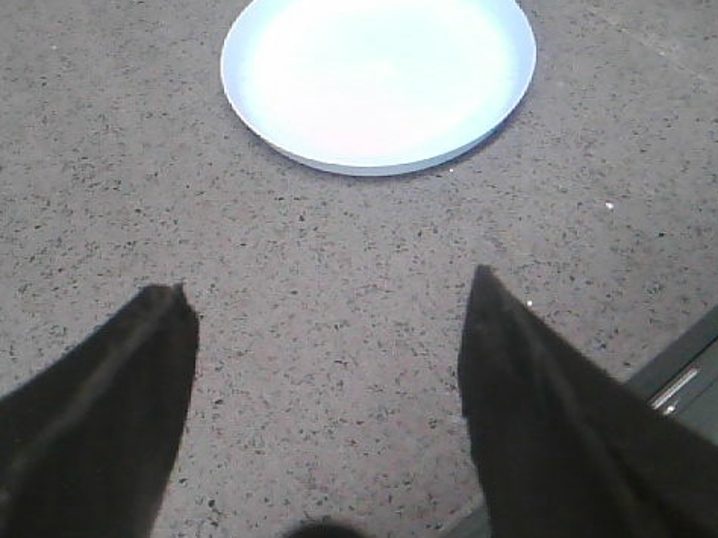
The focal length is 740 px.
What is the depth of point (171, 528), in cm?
29.6
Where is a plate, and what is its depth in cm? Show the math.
Location: (368, 65)
Edge pixels: (221, 65), (533, 65)
Apparent size = 533 - 221 = 312 px
Real size: about 18.1 cm
Depth = focal length * real size / apparent size = 740 * 18.1 / 312 = 42.9 cm
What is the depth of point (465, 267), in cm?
35.9
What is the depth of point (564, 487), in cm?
8.2
